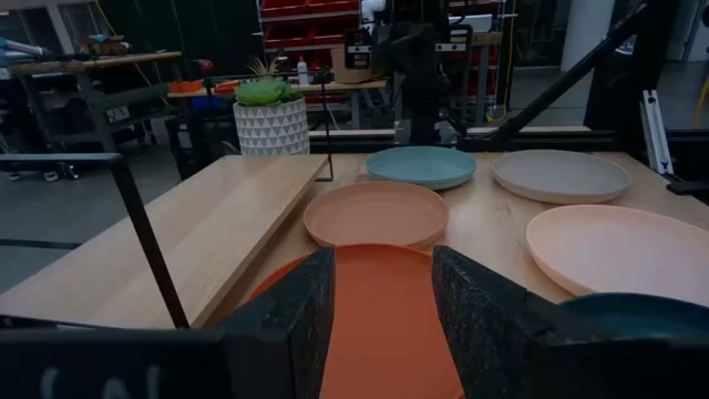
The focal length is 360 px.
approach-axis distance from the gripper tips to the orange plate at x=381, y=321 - 15.7 centimeters
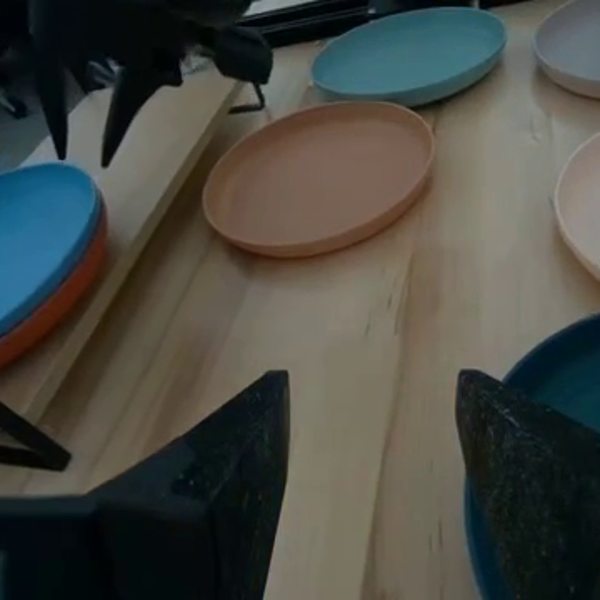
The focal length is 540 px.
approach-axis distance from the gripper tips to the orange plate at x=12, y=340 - 16.8 centimeters
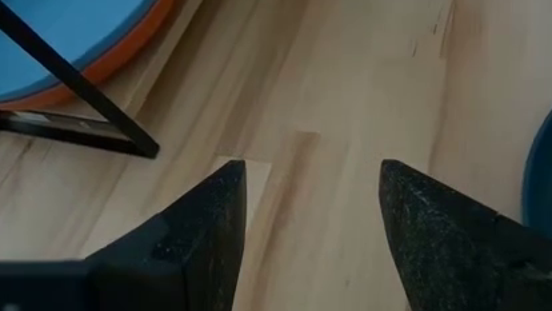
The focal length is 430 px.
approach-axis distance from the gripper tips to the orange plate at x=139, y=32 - 18.8 centimeters
